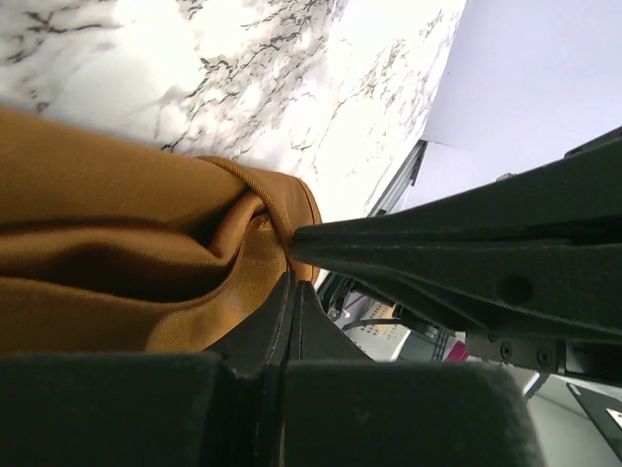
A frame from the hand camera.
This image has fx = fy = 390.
distance between the surface at [112, 297] and the surface at [394, 184] (millimeters): 538
more distant: the surface at [455, 111] or the surface at [112, 297]: surface at [455, 111]
depth reading for the surface at [62, 421] (millimeters): 30
viewer distance to the surface at [148, 157] (millimeters): 94
the surface at [394, 184] camera depth (millimeters): 589
dist the surface at [148, 157] to the surface at [62, 421] (millimeters): 74
depth reading for the surface at [561, 26] (millimeters): 510
measured depth of the surface at [575, 267] (millimeters): 94
